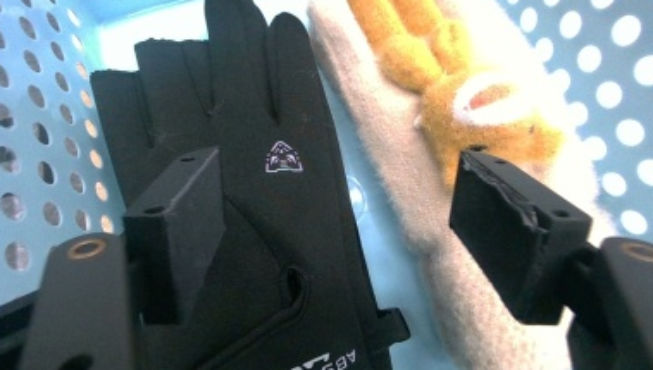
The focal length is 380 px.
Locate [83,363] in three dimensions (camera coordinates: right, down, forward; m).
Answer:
(-0.032, 0.024, 0.048)

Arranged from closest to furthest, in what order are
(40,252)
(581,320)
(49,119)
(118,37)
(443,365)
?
(581,320)
(40,252)
(49,119)
(443,365)
(118,37)

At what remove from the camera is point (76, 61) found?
6.58 inches

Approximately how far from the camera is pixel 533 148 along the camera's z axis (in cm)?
12.6

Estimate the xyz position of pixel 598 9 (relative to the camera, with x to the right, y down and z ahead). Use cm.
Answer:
(9.4, -6.1, 13.1)

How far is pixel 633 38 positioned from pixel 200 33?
18.5 centimetres

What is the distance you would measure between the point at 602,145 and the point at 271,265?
131 mm

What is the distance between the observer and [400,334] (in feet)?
0.47

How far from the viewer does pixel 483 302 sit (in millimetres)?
126

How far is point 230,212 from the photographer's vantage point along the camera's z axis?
13.5cm

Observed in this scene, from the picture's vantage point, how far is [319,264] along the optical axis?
0.458 ft

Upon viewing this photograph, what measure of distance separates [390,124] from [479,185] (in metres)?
0.07

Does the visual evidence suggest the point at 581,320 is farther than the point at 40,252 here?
No

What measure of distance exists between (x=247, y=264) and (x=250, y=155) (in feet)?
0.13

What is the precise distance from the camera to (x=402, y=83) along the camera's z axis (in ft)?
0.49

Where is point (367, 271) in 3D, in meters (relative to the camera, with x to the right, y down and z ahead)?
(0.017, 0.036, 0.159)

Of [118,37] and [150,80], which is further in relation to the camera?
[118,37]

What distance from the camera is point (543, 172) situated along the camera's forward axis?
0.14 meters

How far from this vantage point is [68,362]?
0.05 m

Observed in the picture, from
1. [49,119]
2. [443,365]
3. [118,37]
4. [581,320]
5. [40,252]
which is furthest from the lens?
[118,37]

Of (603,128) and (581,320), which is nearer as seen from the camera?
(581,320)

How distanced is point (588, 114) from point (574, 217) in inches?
3.87

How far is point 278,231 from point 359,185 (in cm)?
5.4
